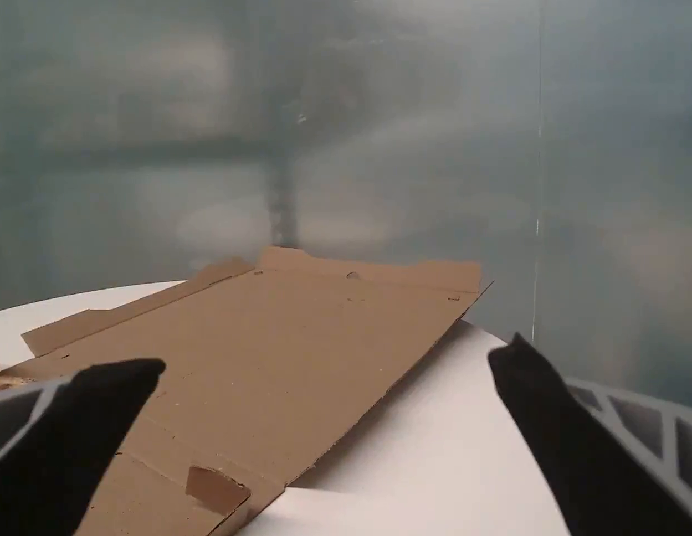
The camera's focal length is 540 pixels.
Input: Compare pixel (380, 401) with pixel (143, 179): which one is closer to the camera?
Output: pixel (380, 401)
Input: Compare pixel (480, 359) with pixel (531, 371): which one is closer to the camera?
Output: pixel (531, 371)
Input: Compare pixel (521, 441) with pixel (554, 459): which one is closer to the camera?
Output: pixel (554, 459)
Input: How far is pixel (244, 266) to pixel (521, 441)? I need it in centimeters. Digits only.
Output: 59.3
